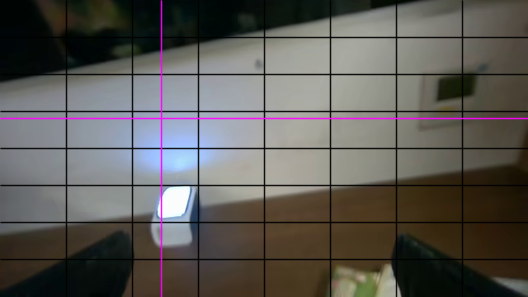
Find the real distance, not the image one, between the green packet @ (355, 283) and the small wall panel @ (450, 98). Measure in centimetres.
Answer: Looks like 46 cm.
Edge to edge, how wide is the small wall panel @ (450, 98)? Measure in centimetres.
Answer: That'd be about 14 cm.
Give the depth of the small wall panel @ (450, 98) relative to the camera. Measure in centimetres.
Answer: 58 cm from the camera.
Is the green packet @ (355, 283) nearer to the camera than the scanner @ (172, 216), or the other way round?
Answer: Pretty sure it's the green packet.
